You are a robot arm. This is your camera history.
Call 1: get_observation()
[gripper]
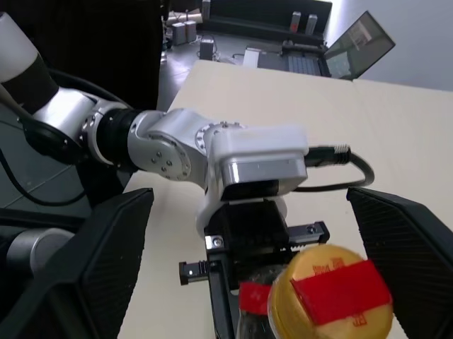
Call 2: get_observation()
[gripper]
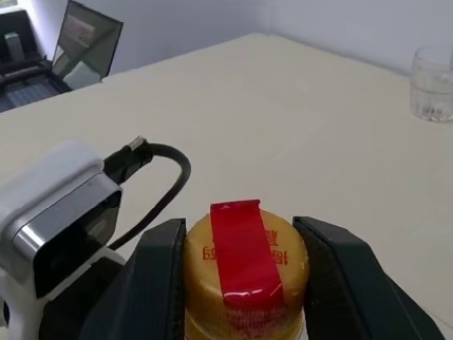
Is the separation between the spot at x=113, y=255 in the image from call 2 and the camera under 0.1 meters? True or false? False.
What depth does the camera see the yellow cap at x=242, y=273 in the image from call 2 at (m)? 0.082 meters.
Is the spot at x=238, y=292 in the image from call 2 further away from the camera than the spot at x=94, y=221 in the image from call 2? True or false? False.
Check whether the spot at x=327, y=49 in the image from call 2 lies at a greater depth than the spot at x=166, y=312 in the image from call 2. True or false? True.
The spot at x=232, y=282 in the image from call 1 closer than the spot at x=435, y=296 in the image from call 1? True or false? False.
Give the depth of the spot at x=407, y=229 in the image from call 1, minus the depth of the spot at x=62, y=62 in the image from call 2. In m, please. -0.990 meters.
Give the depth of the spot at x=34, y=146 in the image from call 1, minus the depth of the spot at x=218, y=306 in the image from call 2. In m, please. 0.206 meters.
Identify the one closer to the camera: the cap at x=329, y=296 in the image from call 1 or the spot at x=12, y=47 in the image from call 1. The cap at x=329, y=296 in the image from call 1.
